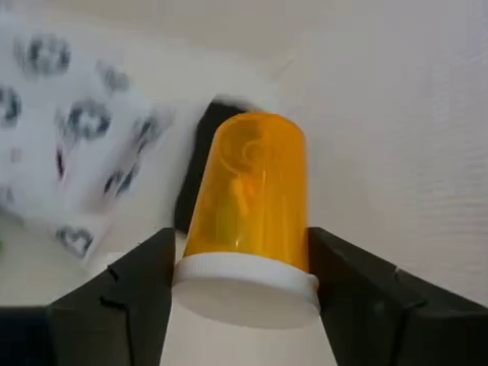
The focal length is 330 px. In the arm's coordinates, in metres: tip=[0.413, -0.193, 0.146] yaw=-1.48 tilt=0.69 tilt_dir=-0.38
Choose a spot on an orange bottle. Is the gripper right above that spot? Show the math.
Orange bottle: pixel (248, 195)
Where the gripper would land: (238, 239)
Error right in the picture ≈ -0.006 m (measured parallel to the ground, though from here the point appears right of the landing spot)
Error up in the picture ≈ 0.011 m
Picture right, in the arm's axes = (cos(yaw), sin(yaw)) = (cos(-1.48), sin(-1.48)) = (0.091, -0.996)
Picture up, in the arm's axes = (-sin(yaw), cos(yaw)) = (0.996, 0.091)
Move = error right × picture right + error up × picture up = -0.006 × (0.091, -0.996) + 0.011 × (0.996, 0.091) = (0.010, 0.007) m
Goal = tip + move = (0.413, -0.193) + (0.010, 0.007) = (0.423, -0.186) m
Distance to move = √(0.010² + 0.007²) = 0.012 m
Lined up (within 0.02 m)? 0.012 < 0.02, so yes
